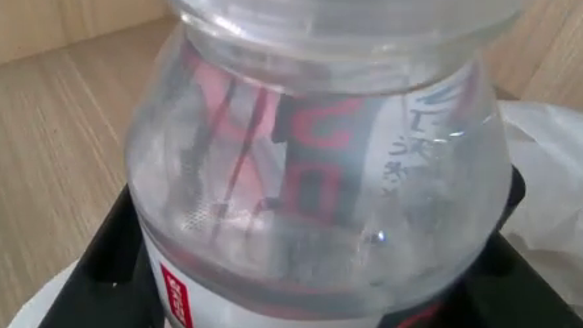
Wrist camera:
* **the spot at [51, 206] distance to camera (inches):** 11
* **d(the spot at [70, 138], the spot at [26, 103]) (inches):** 3
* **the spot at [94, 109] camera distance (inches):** 14
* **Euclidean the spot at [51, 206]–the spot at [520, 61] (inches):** 16
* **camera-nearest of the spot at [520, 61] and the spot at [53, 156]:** spot at [53, 156]
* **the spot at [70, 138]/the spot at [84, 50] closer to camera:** spot at [70, 138]
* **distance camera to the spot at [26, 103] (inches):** 14
